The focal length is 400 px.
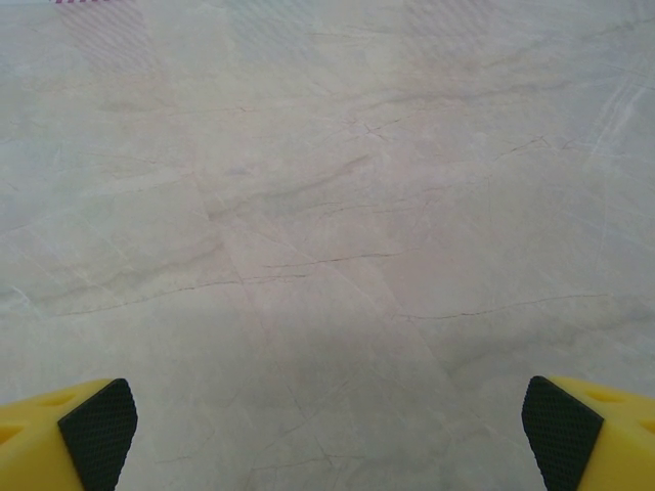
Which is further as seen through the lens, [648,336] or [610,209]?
[610,209]

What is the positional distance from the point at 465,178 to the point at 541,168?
0.04 metres

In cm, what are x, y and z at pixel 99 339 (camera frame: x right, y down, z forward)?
(-9.8, 4.0, 17.5)

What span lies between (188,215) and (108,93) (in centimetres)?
14.8

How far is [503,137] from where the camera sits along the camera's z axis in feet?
0.77

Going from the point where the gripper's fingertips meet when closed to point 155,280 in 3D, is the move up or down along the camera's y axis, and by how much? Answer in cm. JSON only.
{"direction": "up", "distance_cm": 1.9}

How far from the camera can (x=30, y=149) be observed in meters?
0.26

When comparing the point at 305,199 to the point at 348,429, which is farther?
the point at 305,199

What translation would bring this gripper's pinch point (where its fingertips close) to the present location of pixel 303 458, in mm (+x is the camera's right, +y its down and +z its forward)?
(-8, 40, 48)

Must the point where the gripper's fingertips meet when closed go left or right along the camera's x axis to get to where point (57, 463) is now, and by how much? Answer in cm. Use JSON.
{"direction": "left", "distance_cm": 4.7}

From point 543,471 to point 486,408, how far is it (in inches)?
2.50

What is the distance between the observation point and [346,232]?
0.20 m

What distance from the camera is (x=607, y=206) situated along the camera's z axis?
0.654 feet

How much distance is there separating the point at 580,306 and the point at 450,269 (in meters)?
0.06

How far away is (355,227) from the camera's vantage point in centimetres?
20.3

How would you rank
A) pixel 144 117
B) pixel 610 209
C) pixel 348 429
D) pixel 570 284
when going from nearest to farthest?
pixel 348 429 < pixel 570 284 < pixel 610 209 < pixel 144 117

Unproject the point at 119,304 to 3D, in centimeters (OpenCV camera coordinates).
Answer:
(-9.4, 2.6, 18.5)

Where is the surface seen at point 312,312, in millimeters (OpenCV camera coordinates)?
(-4, 29, 176)

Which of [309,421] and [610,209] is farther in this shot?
[610,209]

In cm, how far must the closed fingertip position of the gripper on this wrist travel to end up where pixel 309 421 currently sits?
6.4

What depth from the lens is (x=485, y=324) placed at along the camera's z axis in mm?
167

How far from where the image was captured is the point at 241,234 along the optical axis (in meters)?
0.20

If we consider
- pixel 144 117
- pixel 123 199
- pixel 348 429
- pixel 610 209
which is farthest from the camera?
pixel 144 117

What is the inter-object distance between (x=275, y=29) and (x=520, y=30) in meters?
0.19

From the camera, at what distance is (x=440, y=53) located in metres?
0.29

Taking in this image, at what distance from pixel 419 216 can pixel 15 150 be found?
0.847 ft

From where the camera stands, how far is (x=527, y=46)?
292mm
